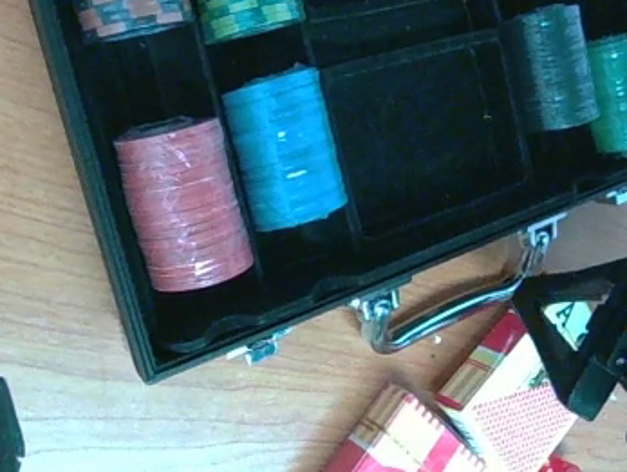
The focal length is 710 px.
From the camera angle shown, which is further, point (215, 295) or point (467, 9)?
point (467, 9)

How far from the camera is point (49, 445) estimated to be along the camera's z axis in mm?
272

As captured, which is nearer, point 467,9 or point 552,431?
point 467,9

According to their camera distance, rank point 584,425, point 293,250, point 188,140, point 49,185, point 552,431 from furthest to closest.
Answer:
point 584,425 > point 552,431 > point 293,250 > point 49,185 > point 188,140

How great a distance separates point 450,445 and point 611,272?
0.11m

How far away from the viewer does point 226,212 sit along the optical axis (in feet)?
0.83

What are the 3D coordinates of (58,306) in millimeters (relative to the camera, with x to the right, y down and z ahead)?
(-95, 26, 269)

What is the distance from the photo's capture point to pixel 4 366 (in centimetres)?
26.3

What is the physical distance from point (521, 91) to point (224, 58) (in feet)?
0.47

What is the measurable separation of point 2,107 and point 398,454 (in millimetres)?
216

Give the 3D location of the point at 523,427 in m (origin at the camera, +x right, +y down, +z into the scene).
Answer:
(0.102, 0.092, 0.349)

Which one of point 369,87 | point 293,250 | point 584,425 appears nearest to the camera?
point 293,250

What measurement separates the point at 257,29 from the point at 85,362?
14.1 centimetres

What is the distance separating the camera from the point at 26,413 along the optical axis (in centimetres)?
26.7

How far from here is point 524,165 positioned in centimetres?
33.1

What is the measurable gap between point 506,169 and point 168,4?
183 millimetres

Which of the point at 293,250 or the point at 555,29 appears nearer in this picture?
the point at 293,250

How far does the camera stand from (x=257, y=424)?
309mm

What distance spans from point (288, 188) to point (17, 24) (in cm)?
11.5

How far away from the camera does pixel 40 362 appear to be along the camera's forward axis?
0.27m

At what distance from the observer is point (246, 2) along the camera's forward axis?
247 mm

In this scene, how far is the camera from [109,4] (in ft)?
0.74

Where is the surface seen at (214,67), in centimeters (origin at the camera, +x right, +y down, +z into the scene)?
(-3.8, -6.5, 27.0)
